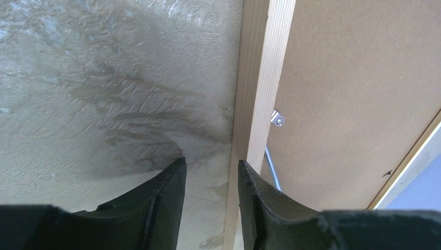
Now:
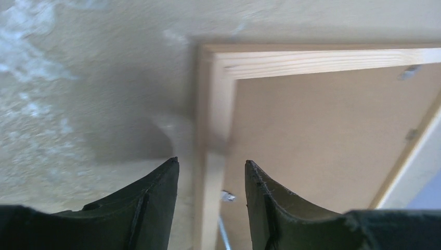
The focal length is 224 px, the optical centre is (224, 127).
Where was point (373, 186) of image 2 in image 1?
[418, 126]
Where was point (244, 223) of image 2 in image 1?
[289, 153]
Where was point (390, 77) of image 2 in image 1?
out of view
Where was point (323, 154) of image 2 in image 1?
[384, 68]
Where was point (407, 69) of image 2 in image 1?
out of view
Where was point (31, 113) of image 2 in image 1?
out of view
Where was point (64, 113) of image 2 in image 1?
out of view
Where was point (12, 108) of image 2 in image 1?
out of view
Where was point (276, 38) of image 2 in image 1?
out of view
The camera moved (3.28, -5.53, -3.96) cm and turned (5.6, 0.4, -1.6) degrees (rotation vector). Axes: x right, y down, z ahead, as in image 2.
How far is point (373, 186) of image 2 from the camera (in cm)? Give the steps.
Match in image 1: (418, 126)
Lens distortion: small
Without the rotation = (418, 126) rotated by (-5.6, -0.4, 1.6) degrees = (416, 153)
Parallax in x = 416 - 373 = 43 px
Pixels from centre = 416 - 224 = 192 px
Depth = (focal length * move right - pixels from centre * move ahead) / parallax = (224 * 3.28 - 192 * (-3.96)) / 43 = (734.72 - (-760.32)) / 43 = 1495.04 / 43 = 34.8 cm
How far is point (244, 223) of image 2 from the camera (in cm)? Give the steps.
Match in image 1: (289, 153)
Lens distortion: small
Without the rotation = (289, 153) rotated by (-5.6, -0.4, 1.6) degrees = (287, 177)
Parallax in y = 177 - 223 = -46 px
Pixels from centre = 177 - 127 = 50 px
Depth = (focal length * move down - pixels from centre * move ahead) / parallax = (224 * (-5.53) - 50 * (-3.96)) / (-46) = (-1238.72 - (-198)) / (-46) = -1040.72 / (-46) = 22.6 cm
